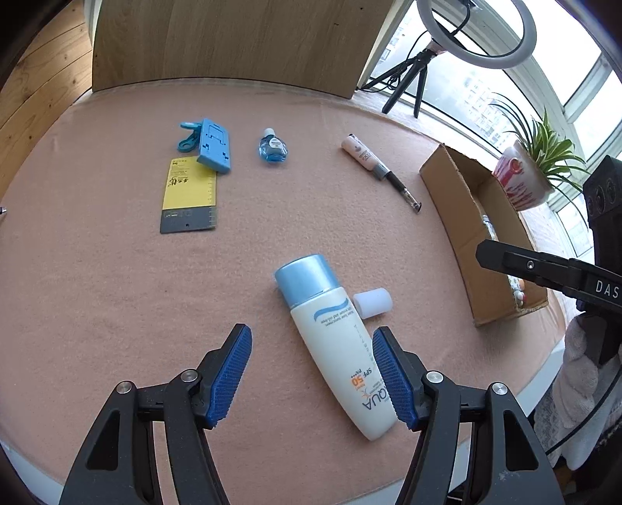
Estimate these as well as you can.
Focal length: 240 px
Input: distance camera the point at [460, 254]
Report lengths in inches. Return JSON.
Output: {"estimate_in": 10.3}
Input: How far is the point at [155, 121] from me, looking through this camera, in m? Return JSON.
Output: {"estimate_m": 0.221}
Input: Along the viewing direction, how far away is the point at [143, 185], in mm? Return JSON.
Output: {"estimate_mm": 180}
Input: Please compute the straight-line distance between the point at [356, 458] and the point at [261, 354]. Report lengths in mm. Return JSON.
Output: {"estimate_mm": 113}
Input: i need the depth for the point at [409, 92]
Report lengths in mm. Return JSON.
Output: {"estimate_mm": 516}
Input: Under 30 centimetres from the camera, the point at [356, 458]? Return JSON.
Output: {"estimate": true}
